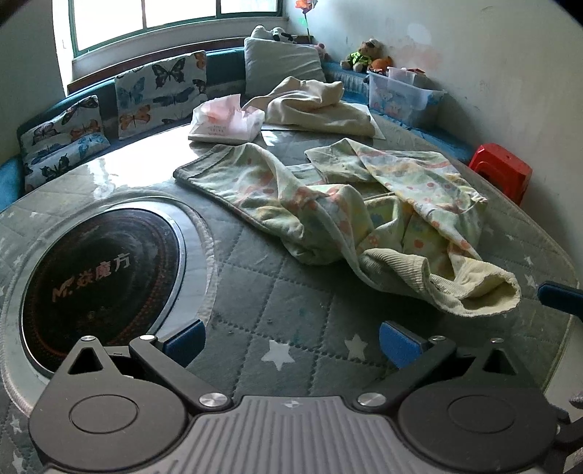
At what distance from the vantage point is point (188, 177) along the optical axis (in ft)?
1.100

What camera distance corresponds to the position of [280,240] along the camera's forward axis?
0.271 meters

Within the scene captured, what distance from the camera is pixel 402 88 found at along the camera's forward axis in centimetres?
121.9

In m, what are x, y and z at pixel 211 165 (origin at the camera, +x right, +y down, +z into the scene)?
(-0.117, -0.130, 0.360)

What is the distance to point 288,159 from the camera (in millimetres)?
388

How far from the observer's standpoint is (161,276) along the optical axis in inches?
9.56

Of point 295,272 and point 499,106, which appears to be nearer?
point 295,272

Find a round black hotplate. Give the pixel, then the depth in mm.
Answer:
(98,277), 237 mm

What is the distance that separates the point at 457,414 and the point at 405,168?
13.44 inches

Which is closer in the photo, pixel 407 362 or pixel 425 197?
pixel 407 362

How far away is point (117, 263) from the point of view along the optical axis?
0.822ft

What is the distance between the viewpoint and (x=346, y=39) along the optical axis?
1603 millimetres

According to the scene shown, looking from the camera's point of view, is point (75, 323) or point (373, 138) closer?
point (75, 323)

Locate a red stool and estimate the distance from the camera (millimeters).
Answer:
[499, 175], 935 millimeters

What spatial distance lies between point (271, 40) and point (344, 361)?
2147 mm

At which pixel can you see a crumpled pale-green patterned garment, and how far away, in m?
(350, 215), 0.219 m

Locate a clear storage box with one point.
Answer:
(401,95)

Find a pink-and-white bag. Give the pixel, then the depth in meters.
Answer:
[226,122], 0.398 meters

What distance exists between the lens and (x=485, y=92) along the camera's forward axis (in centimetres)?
100.2

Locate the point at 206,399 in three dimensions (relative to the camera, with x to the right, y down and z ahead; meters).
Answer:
(-0.022, 0.037, 0.060)

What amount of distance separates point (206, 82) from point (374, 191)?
1669mm

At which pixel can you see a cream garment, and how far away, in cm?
(317, 106), 47.5 cm

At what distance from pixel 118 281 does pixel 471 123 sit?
1.733 metres
